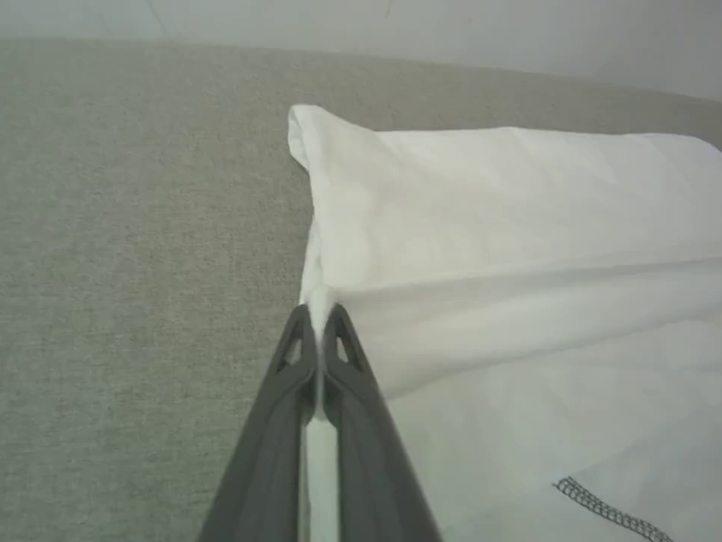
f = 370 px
What is the depth value of the surface at 31,492? Answer in centimeters. Reply in plain English. -> The surface at 31,492 lies at roughly 11.8 cm from the camera.
For the surface at 156,458 and the surface at 57,217, which is farther from the camera? Reply in plain English. -> Seen from the camera, of the surface at 156,458 and the surface at 57,217 the further one is the surface at 57,217.
Report the depth value at the surface at 665,296. Answer in centimeters. Reply in plain English. -> The range from the camera to the surface at 665,296 is 20.9 cm.
What is the distance between the camera and the surface at 354,187? Answer in centimeters. Reply in plain English. -> The surface at 354,187 has a depth from the camera of 19.7 cm.
Quick one: depth of the surface at 138,335? Answer in centimeters. Reply in plain English. -> The camera is separated from the surface at 138,335 by 15.0 cm.
Estimate how far the surface at 354,187 lies from the surface at 586,161 in the physical scene. Answer in centimeters. Reply in plain English. -> The surface at 354,187 lies at a distance from the surface at 586,161 of about 17.7 cm.
Please tell me the depth of the surface at 586,161 as seen from the camera. Answer in centimeters. Reply in plain English. -> Looking through the camera, the surface at 586,161 is about 26.5 cm away.
